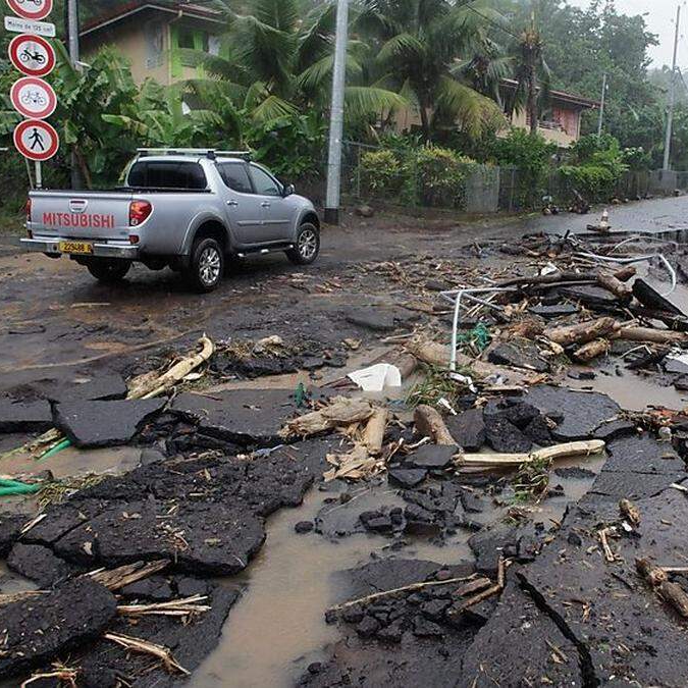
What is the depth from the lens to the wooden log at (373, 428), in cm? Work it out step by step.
Opposite edges: (380, 407), (369, 454)
Real size across the line of sight ≈ 38.0 cm
Size in the image = sqrt((380 - 369)^2 + (454 - 407)^2) = 48 px
Focal length ≈ 710 px
Distance = focal length * real size / size in the image = 710 * 38.0 / 48 = 562.1 cm
